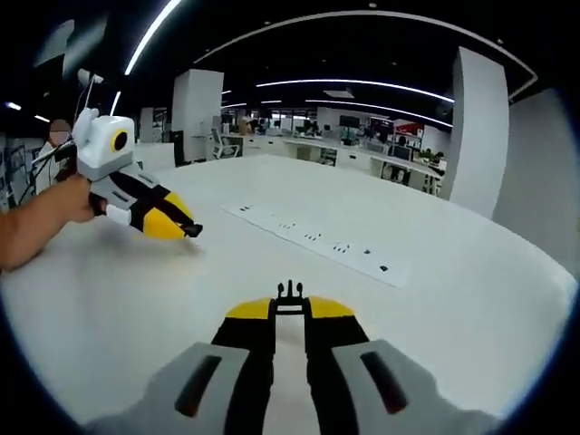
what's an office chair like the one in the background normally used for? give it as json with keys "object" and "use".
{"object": "office chair", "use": "sitting at a desk"}
Range to the long white socket strip near column 317, row 240? Roughly is fine.
around 24 cm
Find the distance between the spot at pixel column 191, row 334 and the camera. Roughly is fine.
around 11 cm
please estimate depth for the spot at pixel column 299, row 279
Roughly is fine.
around 18 cm
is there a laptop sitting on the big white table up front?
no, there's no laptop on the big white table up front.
How far is the spot at pixel column 313, row 243 from me, looking through this camera? Roughly is fine.
around 24 cm
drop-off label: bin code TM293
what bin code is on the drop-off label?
the bin code is TM293.
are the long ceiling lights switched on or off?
the long ceiling lights are switched on.
